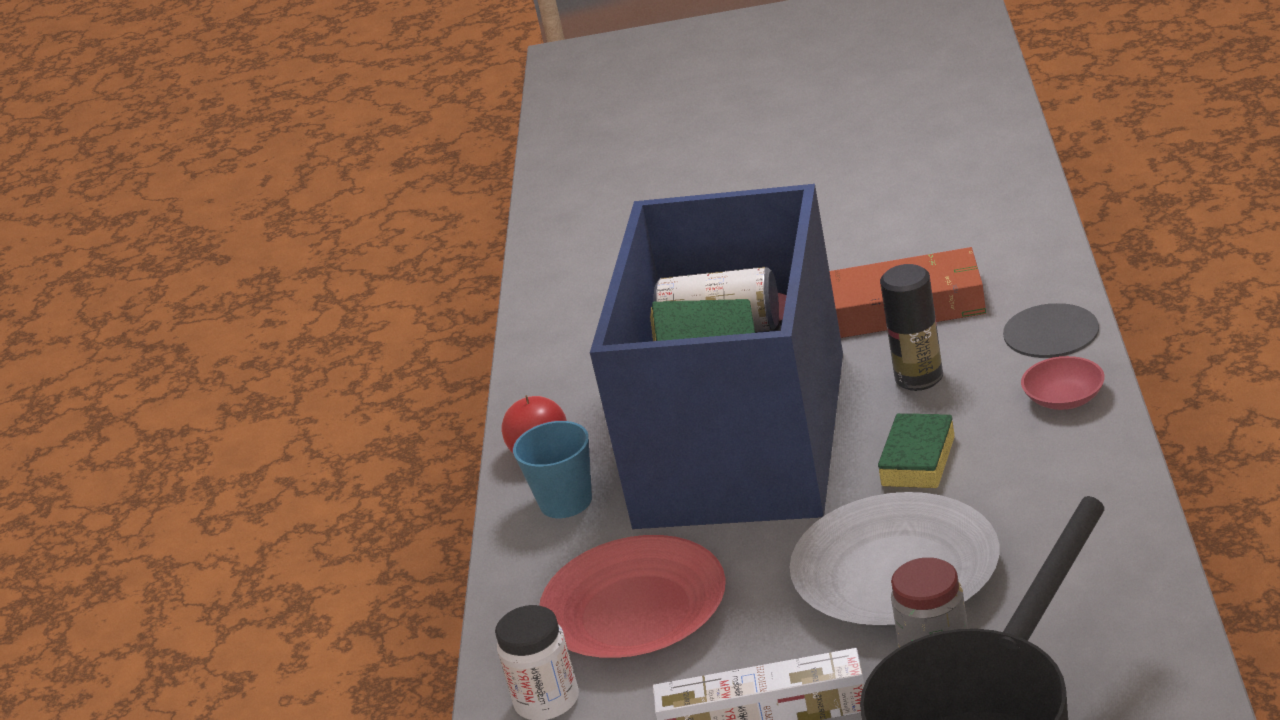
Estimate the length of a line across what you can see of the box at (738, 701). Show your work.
Physical span ≈ 18.7 cm
Opposite edges: (656, 716), (862, 679)
Span in pixels = √((862 − 656)² + (716 − 679)²) = 209 px
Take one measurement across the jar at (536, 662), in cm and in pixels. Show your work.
Physical span ≈ 6.2 cm
Opposite edges: (503, 671), (568, 654)
Span in pixels = √((568 − 503)² + (671 − 654)²) = 67 px
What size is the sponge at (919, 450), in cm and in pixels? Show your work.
Physical span ≈ 6.7 cm
Opposite edges: (883, 449), (949, 451)
Span in pixels = √((949 − 883)² + (451 − 449)²) = 66 px
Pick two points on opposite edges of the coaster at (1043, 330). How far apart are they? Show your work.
Physical span ≈ 10.4 cm
Opposite edges: (1003, 330), (1098, 330)
Span in pixels = 1098 − 1003 = 95 px
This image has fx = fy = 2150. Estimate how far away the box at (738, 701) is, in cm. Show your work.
Depth = focal length × physical span ÷ span in pixels = 2150 × 18.7 ÷ 209 = 192.4 cm
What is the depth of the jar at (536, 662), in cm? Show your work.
Depth = focal length × physical span ÷ span in pixels = 2150 × 6.2 ÷ 67 = 199.0 cm
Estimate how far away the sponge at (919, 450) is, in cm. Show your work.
Depth = focal length × physical span ÷ span in pixels = 2150 × 6.7 ÷ 66 = 218.3 cm
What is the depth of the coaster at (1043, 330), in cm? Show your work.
Depth = focal length × physical span ÷ span in pixels = 2150 × 10.4 ÷ 95 = 235.4 cm
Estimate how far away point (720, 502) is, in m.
2.19
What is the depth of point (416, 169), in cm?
463.0
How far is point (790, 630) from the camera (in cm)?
204.0
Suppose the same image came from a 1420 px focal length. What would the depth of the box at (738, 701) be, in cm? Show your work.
Depth = focal length × physical span ÷ span in pixels = 1420 × 18.7 ÷ 209 = 127.1 cm
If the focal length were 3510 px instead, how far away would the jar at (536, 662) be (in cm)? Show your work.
Depth = focal length × physical span ÷ span in pixels = 3510 × 6.2 ÷ 67 = 324.8 cm
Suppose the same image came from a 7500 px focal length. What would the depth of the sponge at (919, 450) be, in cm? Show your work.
Depth = focal length × physical span ÷ span in pixels = 7500 × 6.7 ÷ 66 = 761.4 cm
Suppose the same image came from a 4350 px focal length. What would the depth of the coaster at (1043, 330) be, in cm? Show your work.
Depth = focal length × physical span ÷ span in pixels = 4350 × 10.4 ÷ 95 = 476.2 cm
